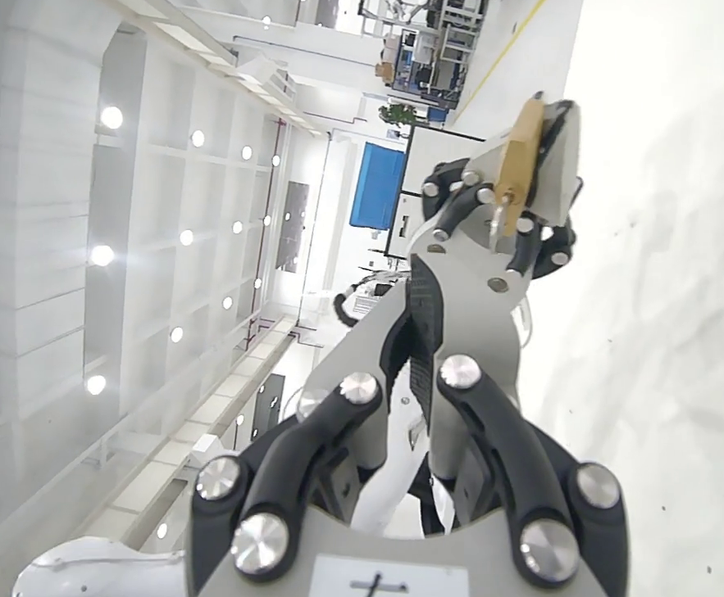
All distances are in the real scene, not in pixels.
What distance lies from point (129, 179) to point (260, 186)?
7.896ft

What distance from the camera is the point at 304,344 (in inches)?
242.41

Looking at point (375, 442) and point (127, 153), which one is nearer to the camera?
point (375, 442)

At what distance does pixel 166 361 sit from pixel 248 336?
1658mm

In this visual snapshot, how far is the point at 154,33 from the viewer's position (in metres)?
3.635

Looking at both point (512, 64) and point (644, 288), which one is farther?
point (512, 64)

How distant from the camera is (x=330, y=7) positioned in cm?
555.9

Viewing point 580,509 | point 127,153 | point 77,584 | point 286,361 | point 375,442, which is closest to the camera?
point 580,509

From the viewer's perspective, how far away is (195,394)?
553.7 cm

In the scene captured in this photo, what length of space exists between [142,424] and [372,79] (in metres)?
4.731

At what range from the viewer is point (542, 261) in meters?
0.196

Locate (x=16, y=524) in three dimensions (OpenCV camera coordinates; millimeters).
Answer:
(-2890, 1899, 3389)

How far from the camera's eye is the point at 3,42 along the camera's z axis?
2.724 meters

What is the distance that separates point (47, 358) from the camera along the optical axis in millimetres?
3485

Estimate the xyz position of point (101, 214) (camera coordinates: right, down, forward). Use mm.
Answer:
(-2412, -786, 3775)

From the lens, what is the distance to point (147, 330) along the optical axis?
4535mm

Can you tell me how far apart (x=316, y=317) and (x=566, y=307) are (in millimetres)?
5817
